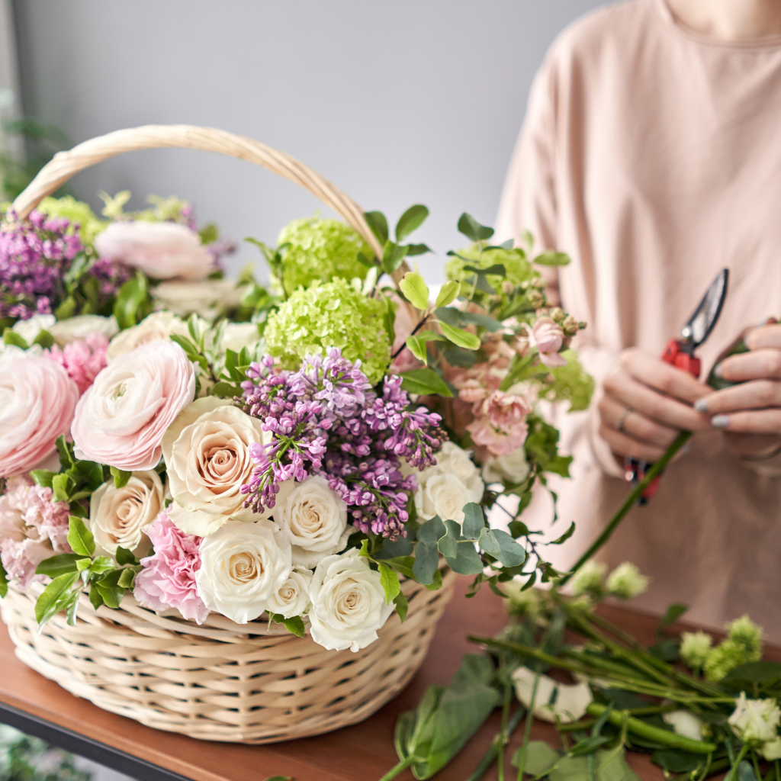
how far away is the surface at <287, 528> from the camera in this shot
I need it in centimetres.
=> Estimated at 47.3 cm.
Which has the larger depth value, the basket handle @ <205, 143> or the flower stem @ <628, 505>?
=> The flower stem is further away.
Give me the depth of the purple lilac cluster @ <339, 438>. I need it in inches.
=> I'd say 19.4 in.
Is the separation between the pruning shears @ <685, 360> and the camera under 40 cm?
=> no
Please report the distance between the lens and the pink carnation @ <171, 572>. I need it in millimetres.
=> 469 mm or so.
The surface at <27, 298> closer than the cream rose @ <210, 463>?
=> no
